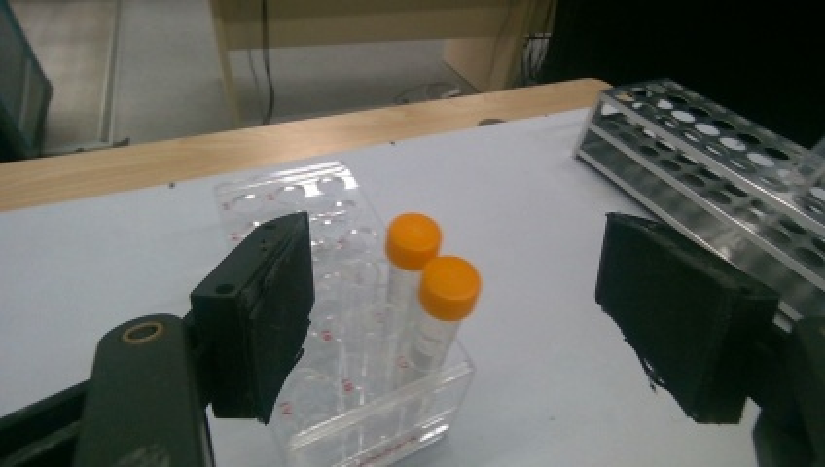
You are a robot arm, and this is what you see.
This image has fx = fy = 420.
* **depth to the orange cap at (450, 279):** 14.3 centimetres
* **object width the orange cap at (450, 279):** 1.9 centimetres
